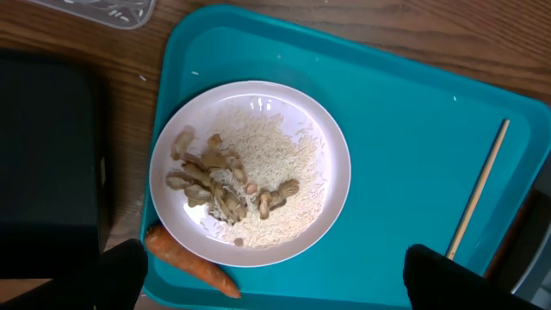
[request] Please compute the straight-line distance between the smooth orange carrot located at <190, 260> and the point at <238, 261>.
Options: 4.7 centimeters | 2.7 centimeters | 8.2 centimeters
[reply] 4.7 centimeters
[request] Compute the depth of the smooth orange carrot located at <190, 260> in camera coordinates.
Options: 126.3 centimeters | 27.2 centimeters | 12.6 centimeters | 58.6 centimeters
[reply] 27.2 centimeters
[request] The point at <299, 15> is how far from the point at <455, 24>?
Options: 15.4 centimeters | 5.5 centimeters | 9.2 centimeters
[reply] 15.4 centimeters
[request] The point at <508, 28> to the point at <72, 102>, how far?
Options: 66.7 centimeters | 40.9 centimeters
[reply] 40.9 centimeters
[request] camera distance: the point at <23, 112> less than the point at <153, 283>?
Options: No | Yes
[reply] Yes
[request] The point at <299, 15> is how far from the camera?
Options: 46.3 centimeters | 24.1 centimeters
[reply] 24.1 centimeters
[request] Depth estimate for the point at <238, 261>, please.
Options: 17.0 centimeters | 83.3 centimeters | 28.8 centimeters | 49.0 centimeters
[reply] 28.8 centimeters
